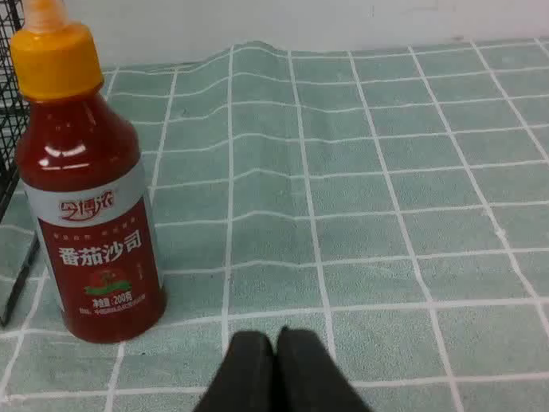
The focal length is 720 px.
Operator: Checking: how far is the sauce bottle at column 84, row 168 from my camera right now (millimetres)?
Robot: 285
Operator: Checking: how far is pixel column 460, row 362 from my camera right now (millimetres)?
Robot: 319
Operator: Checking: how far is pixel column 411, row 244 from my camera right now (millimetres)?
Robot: 386
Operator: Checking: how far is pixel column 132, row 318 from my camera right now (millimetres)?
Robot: 333
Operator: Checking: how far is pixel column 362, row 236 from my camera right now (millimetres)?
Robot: 394
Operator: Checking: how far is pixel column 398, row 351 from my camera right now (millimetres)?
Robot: 325
